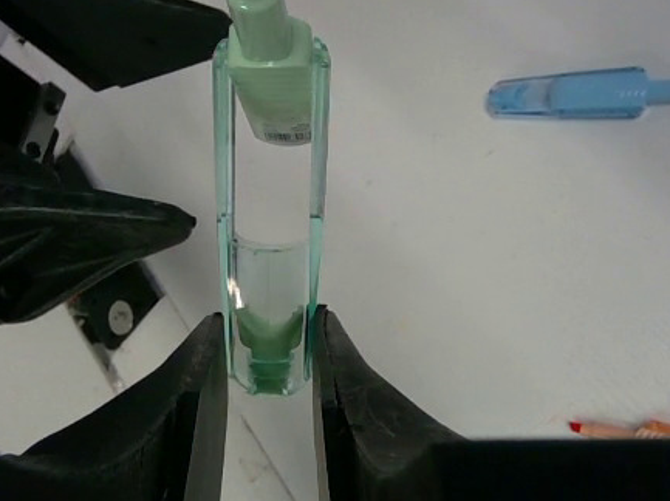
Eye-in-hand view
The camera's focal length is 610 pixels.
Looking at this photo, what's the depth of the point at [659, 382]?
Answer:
Close to 12.7 inches.
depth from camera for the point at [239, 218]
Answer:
18.6 inches or so.
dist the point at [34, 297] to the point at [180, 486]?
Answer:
Straight line: 5.5 inches.
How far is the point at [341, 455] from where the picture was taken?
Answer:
About 2.9 inches.
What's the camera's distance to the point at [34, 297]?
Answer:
The point at [34, 297] sits about 7.7 inches away.
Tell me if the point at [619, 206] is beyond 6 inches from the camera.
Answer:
yes
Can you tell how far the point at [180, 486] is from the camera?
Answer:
Looks like 3.2 inches.
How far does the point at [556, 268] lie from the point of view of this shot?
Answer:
Roughly 13.9 inches.
